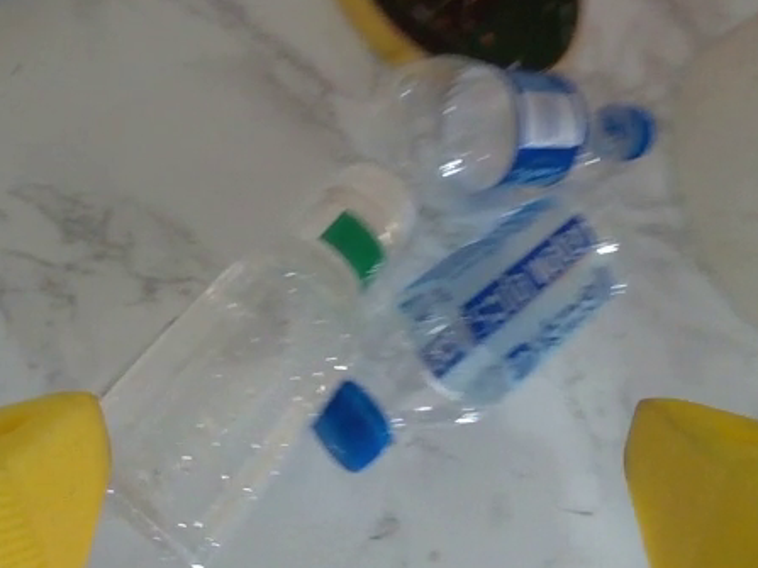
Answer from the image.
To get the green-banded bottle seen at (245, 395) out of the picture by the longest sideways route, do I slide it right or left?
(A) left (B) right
(B)
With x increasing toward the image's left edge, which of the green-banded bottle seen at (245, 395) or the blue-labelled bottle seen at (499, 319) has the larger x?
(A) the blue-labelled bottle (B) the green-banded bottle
(B)
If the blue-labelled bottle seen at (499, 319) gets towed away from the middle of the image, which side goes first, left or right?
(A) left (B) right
(B)
